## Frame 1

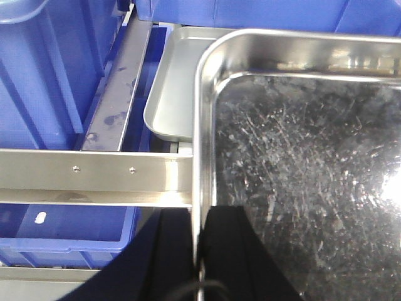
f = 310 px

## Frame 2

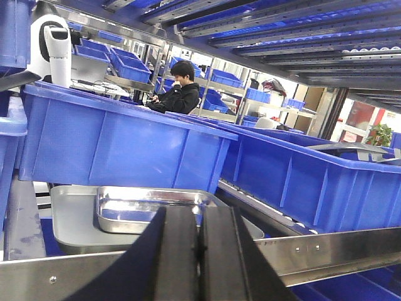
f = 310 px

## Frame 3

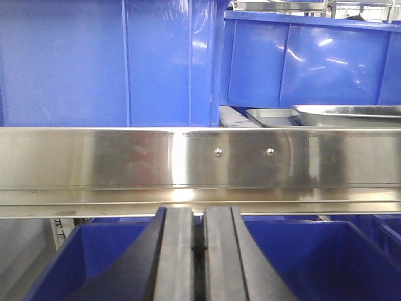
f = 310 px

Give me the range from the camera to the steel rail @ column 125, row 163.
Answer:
0.325 m.
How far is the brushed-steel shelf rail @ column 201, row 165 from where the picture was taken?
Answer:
0.332 m.
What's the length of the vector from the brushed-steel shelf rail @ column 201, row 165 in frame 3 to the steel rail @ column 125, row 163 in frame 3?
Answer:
0.080 m.
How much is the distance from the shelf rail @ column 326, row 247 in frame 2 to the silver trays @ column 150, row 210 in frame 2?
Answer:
0.338 m.
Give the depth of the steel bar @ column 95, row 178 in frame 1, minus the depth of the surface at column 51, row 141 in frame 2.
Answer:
-0.241 m.
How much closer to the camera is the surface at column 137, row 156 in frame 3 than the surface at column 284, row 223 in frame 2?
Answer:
0.337 m.
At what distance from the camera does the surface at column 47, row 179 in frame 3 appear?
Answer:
0.327 m.
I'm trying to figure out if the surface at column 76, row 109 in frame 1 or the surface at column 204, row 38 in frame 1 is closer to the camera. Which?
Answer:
The surface at column 76, row 109 in frame 1.
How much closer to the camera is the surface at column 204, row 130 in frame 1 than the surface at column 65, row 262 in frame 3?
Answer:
0.540 m.
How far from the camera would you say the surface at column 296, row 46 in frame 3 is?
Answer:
0.591 m.
